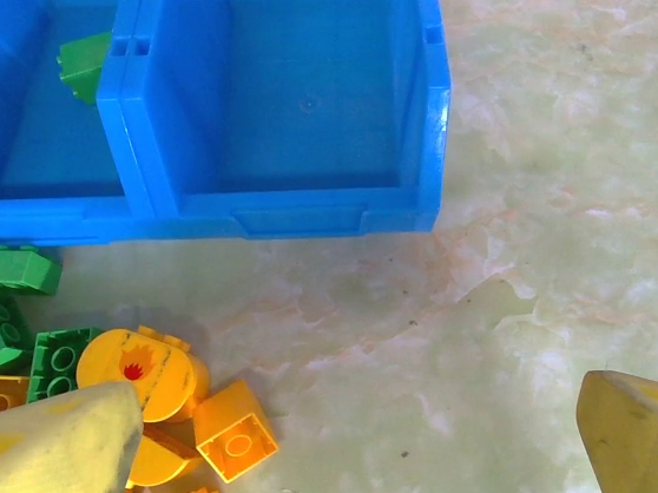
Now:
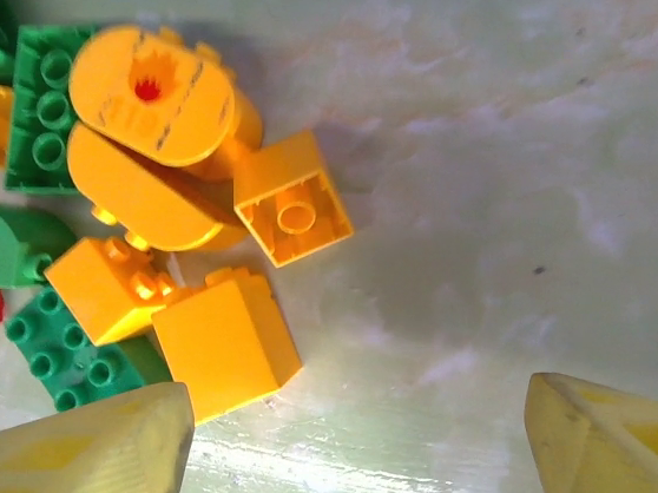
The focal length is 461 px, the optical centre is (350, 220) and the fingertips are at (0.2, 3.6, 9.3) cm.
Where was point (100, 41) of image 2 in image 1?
[98, 340]
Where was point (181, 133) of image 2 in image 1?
[157, 399]
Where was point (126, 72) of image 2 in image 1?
[117, 361]
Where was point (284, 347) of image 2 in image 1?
out of view
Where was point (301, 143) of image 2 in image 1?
[238, 391]
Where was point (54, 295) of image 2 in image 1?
out of view
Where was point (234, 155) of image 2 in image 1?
[192, 404]
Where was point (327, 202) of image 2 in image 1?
[259, 431]
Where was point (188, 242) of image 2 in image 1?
[163, 478]
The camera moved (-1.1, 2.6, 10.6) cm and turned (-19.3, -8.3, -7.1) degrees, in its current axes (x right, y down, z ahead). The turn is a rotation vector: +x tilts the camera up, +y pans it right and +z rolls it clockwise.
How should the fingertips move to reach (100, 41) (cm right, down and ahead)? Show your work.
Match in image 1: (98, 340)
Lens distortion: small
Without the rotation = (98, 340) rotated by (19.3, 8.3, 7.1) degrees = (180, 154)
Shift in y = 154 − 41 = 113 px
Pixels from centre = 154 − 220 = -66 px
Depth = (focal length × move down − pixels from centre × move ahead) ÷ shift = (461 × 2.6 − (-66) × 10.6) ÷ 113 = (1198.6 − (-699.6)) ÷ 113 = 1898.2 ÷ 113 = 16.8 cm
Right of the camera = (x − centre x) × depth ÷ focal length = (100 − 350) × 16.8 ÷ 461 = -9.1 cm
Down from the camera = (y − centre y) × depth ÷ focal length = (41 − 220) × 16.8 ÷ 461 = -6.5 cm
From the fingertips = (right, down, depth) − fingertips = (-9.1, -6.5, 16.8) − (0.2, 3.6, 9.3) = (-9.3, -10.1, 7.5) cm
Would closing now pinch that exact spot? no
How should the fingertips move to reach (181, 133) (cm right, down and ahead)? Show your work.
Match in image 1: (157, 399)
Lens distortion: small
Without the rotation = (157, 399) rotated by (19.3, 8.3, 7.1) degrees = (231, 213)
Shift in y = 213 − 133 = 80 px
Pixels from centre = 213 − 220 = -7 px
Depth = (focal length × move down − pixels from centre × move ahead) ÷ shift = (461 × 2.6 − (-7) × 10.6) ÷ 80 = (1198.6 − (-74.2)) ÷ 80 = 1272.8 ÷ 80 = 15.9 cm
Right of the camera = (x − centre x) × depth ÷ focal length = (181 − 350) × 15.9 ÷ 461 = -5.8 cm
Down from the camera = (y − centre y) × depth ÷ focal length = (133 − 220) × 15.9 ÷ 461 = -3.0 cm
From the fingertips = (right, down, depth) − fingertips = (-5.8, -3.0, 15.9) − (0.2, 3.6, 9.3) = (-6.0, -6.6, 6.6) cm
Would closing now pinch that exact spot? no
